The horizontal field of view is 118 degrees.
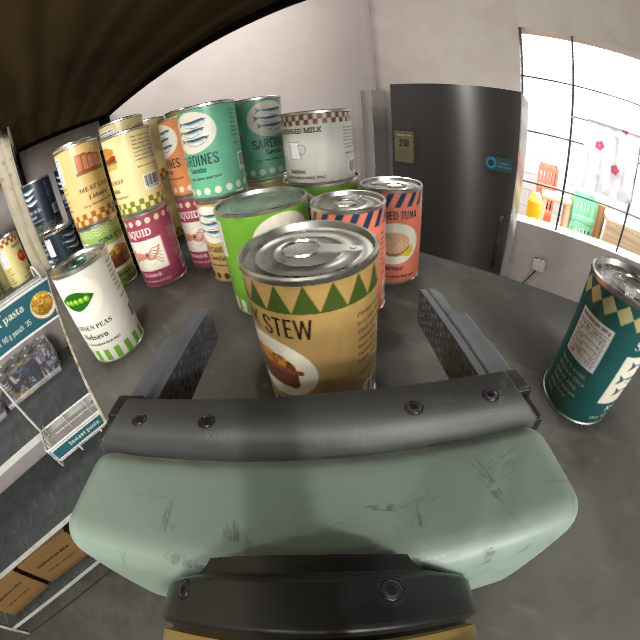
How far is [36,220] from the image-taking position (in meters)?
0.328

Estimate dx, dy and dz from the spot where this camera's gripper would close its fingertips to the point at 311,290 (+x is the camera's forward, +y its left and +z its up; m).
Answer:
(-0.054, 0.000, 0.007)

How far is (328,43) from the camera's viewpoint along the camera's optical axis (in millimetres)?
1194

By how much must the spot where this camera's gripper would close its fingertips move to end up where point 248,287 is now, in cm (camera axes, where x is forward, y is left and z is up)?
(-4.1, 2.6, 1.0)

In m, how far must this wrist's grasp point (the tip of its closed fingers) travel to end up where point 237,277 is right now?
0.098

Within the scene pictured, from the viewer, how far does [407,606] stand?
28 millimetres

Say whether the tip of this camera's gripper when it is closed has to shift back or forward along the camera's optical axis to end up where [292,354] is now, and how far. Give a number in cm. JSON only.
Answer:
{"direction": "back", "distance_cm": 3.3}

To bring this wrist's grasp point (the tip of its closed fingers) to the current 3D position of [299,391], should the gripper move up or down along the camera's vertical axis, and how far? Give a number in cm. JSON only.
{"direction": "down", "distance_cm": 3.7}

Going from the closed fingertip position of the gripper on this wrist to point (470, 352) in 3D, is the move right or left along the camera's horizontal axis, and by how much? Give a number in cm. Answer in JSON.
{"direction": "right", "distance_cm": 5.8}

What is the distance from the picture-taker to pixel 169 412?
0.074 metres

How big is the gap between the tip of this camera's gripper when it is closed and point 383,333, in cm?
7.7

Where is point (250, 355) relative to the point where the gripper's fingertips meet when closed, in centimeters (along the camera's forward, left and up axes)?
(5.2, 4.7, -2.8)

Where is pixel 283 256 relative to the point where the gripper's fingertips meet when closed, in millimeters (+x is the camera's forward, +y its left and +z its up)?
(-33, 13, 24)

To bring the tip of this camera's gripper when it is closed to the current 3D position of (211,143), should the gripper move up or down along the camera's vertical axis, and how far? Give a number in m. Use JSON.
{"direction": "up", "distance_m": 0.143}

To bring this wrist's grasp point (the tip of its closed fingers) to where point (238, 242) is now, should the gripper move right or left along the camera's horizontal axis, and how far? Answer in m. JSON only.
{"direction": "left", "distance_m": 0.055}

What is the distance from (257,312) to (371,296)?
48 mm

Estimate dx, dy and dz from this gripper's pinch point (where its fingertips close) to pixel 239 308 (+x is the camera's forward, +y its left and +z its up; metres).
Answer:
(0.099, 0.067, 0.007)

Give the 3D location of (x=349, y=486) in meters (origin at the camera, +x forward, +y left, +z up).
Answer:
(0.052, -0.005, -0.031)

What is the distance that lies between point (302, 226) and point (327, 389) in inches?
3.21

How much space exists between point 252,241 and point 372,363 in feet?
0.274
